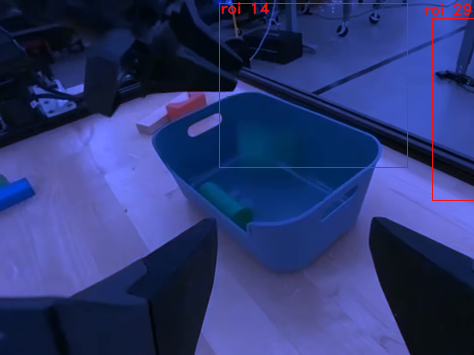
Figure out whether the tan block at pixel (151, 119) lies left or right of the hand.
left
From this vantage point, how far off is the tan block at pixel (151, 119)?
approximately 19.7 in
